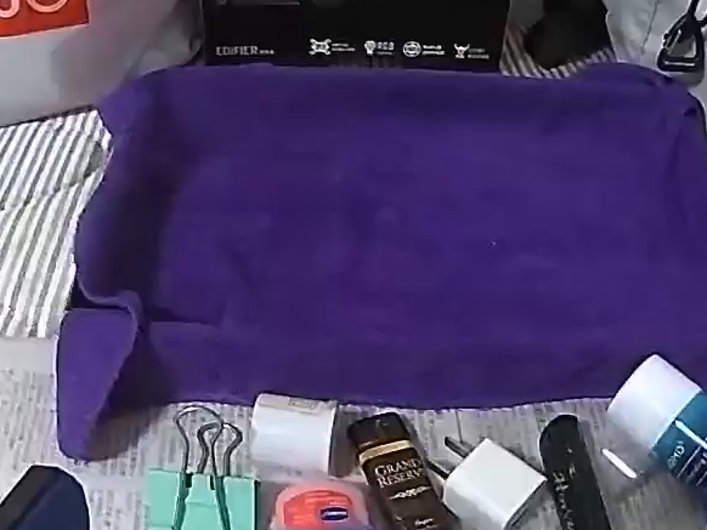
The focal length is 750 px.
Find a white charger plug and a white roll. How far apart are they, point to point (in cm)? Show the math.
White charger plug: pixel (495, 486), depth ~ 26.3 cm
White roll: pixel (294, 432), depth ~ 27.2 cm
Gap across the image ~ 7.6 cm
Depth gap = 27.2 - 26.3 = 0.9 cm
Distance = sqrt(gap across the image**2 + depth gap**2) = sqrt(7.6**2 + 0.9**2) = 7.7 cm
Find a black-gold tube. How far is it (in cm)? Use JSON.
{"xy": [416, 511], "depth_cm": 26.9}
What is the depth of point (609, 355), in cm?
30.3
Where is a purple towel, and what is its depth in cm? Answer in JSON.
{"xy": [416, 232], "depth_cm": 38.8}
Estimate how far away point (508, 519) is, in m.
0.255
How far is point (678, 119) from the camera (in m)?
0.432
